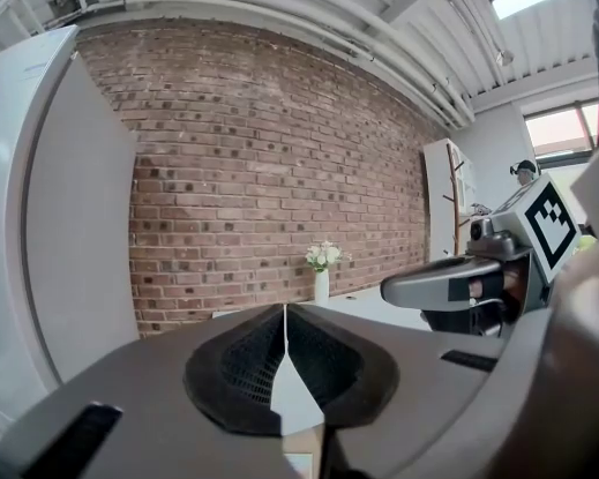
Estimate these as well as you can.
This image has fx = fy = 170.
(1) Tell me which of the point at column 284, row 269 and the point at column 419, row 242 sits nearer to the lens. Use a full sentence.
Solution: Of the two, the point at column 284, row 269 and the point at column 419, row 242, the one nearest the camera is the point at column 284, row 269.
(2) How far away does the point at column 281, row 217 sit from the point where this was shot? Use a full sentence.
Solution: Judging by eye, the point at column 281, row 217 is 87.1 cm from the camera.
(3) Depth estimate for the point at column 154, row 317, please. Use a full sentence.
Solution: The z-distance from the camera to the point at column 154, row 317 is 63.2 cm.
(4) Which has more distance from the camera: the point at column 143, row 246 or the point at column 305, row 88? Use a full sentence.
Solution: When the point at column 305, row 88 and the point at column 143, row 246 are compared by camera distance, the farther is the point at column 305, row 88.
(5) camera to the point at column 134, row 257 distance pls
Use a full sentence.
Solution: The point at column 134, row 257 is at a depth of 58.4 cm.
